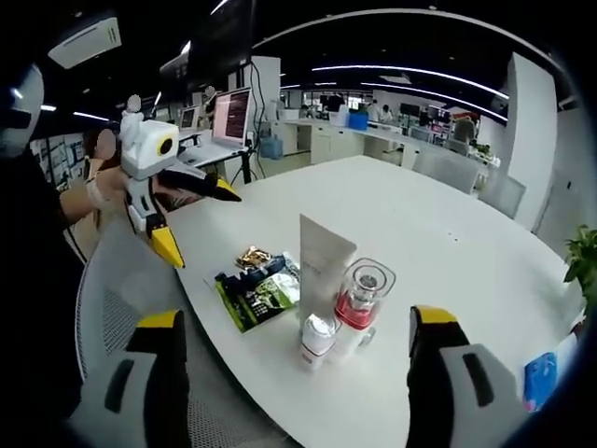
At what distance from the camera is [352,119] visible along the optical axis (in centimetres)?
257.1

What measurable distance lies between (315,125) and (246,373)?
3.203 meters

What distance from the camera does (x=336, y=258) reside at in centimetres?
15.5

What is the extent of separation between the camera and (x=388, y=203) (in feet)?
1.997

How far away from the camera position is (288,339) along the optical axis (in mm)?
248

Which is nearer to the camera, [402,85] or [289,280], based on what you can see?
[289,280]

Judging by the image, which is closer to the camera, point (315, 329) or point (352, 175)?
point (315, 329)

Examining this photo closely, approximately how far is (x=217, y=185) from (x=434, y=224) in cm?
59.0

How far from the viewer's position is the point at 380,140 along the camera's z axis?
2.942 m

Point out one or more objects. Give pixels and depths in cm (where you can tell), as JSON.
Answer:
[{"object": "small white bottle", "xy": [315, 339], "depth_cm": 15.5}, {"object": "tall white tube", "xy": [325, 266], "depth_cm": 16.7}, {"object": "lit screen", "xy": [231, 118], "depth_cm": 68.4}, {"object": "clear cap", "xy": [362, 294]}, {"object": "grey mesh chair", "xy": [122, 298]}, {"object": "gold sachet", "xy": [250, 257], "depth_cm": 39.2}]

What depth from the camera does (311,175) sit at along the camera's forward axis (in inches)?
31.94

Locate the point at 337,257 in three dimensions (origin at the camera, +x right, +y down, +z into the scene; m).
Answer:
(0.033, 0.027, 0.154)

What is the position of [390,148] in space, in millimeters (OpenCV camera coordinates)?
(2135, -1706, 3882)

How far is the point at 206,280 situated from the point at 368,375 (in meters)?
0.319

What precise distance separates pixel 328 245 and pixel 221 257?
305 millimetres

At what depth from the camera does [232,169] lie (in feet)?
7.126

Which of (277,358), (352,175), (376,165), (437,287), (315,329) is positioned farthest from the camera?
(376,165)

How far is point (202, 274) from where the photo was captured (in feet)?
1.145
